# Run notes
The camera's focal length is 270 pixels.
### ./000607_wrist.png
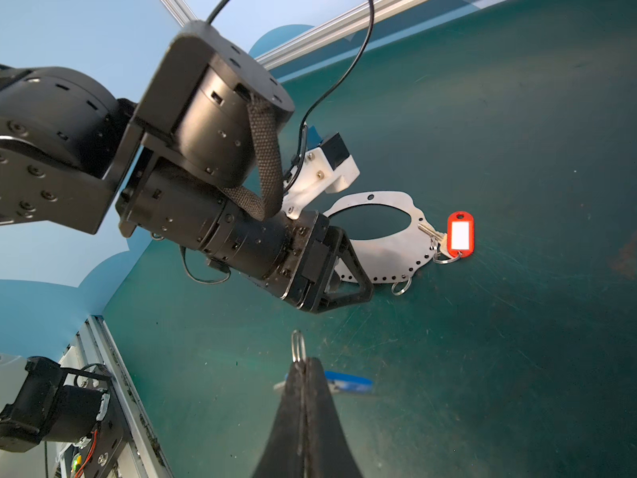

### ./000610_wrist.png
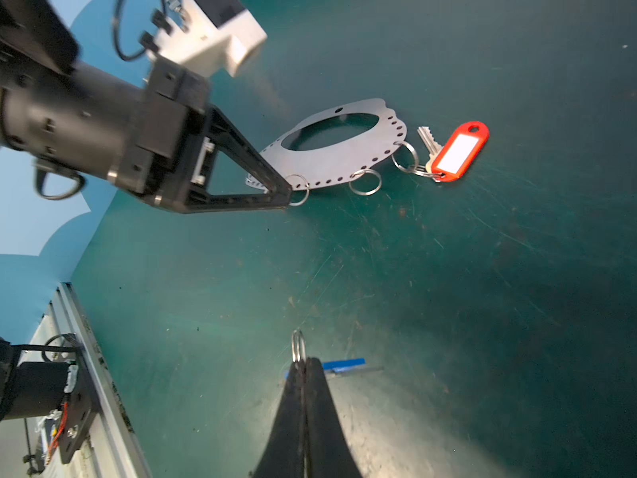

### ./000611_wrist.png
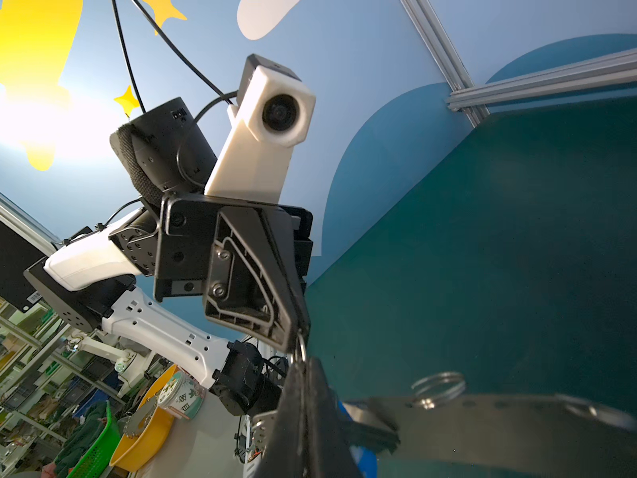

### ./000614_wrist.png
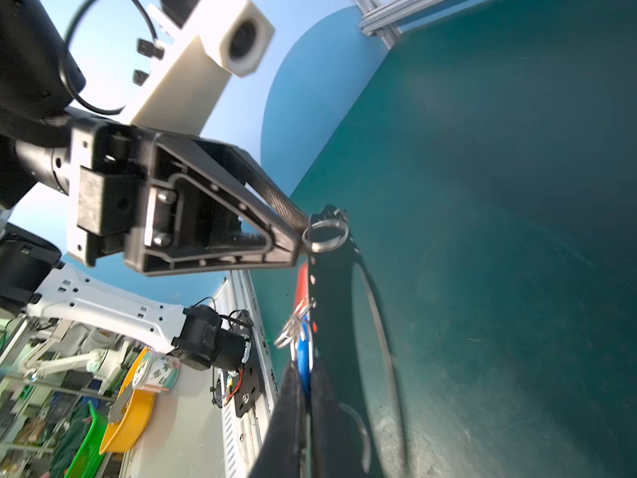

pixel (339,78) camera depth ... 69.7 cm
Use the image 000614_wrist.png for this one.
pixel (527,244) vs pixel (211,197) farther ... pixel (527,244)
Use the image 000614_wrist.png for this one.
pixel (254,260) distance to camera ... 12.6 cm
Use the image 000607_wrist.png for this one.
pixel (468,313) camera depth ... 23.4 cm
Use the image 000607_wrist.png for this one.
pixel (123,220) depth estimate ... 14.8 cm
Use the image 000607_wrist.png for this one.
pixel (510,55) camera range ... 34.2 cm
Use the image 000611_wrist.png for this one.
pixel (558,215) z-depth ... 40.2 cm
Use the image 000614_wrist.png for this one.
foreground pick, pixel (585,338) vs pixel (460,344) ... pixel (585,338)
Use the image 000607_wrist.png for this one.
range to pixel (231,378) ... 32.8 cm
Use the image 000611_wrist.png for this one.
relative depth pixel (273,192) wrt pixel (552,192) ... -27.0 cm
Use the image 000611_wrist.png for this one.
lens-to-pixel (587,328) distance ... 30.3 cm
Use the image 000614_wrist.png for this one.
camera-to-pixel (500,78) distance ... 38.3 cm
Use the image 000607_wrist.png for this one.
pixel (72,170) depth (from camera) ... 12.1 cm
